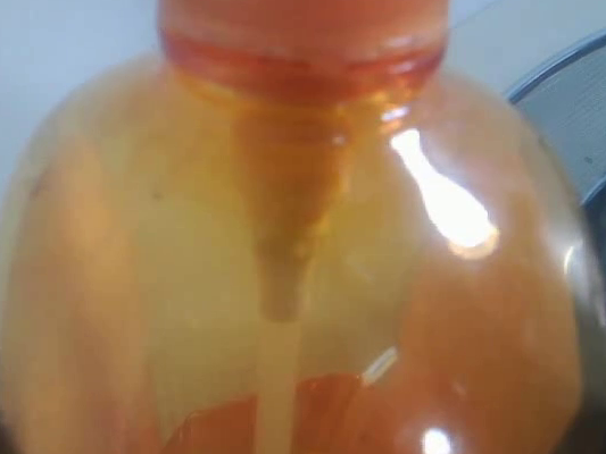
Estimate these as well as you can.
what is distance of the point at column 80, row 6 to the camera The camera is 327mm from the point at column 80, row 6.
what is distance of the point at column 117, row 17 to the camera The camera is 338mm from the point at column 117, row 17.
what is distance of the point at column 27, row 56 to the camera The camera is 334mm from the point at column 27, row 56.
